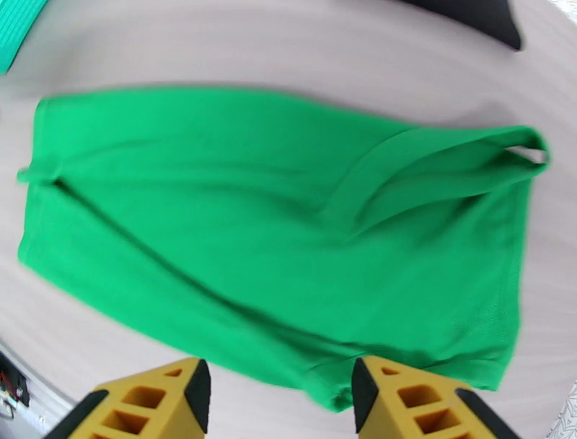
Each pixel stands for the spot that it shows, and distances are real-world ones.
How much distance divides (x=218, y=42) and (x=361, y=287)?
233 millimetres

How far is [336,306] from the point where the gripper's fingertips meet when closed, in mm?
130

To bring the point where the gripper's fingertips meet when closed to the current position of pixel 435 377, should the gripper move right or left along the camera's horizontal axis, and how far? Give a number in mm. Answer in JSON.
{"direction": "right", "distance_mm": 40}

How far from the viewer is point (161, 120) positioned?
0.738 feet

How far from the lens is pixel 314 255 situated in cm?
21.6

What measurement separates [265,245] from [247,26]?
0.620 ft

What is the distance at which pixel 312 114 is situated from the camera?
21.6cm

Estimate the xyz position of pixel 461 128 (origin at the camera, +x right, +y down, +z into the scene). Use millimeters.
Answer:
(146, -79, 209)

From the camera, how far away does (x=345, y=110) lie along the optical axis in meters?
0.215

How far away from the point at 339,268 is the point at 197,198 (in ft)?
0.382

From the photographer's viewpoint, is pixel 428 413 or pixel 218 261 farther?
pixel 218 261

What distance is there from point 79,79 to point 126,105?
9.2 cm

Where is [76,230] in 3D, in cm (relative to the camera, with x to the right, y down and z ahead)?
(-19.4, 0.7, 23.1)

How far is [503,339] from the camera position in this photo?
0.203 metres

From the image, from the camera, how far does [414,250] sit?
0.211m

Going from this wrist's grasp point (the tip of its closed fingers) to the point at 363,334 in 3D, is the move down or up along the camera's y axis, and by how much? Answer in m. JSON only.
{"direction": "down", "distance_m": 0.035}

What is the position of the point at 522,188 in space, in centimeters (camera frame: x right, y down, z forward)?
(21.2, -3.1, 20.3)

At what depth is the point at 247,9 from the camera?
0.222 meters

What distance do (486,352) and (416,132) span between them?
0.202 m

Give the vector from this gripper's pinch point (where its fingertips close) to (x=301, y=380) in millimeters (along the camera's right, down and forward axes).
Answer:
(11, 71, 120)

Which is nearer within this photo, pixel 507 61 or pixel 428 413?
pixel 428 413

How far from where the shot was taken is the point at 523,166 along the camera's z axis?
0.198 m

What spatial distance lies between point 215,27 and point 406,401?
0.291 metres

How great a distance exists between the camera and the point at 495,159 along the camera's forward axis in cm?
20.5
